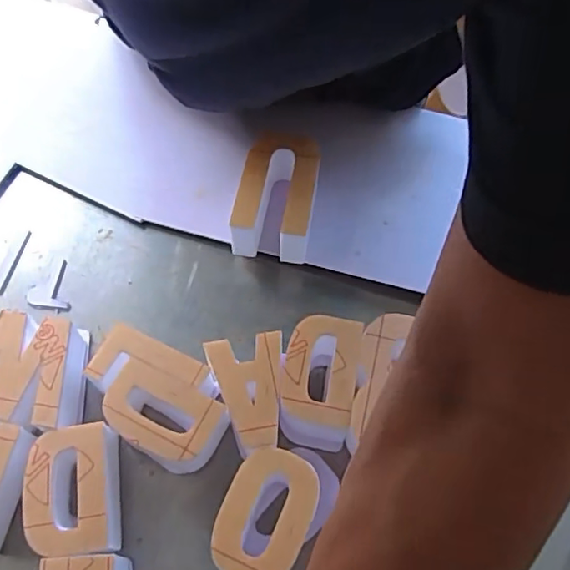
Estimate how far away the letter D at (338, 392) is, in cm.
43.7
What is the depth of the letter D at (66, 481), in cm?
39.9
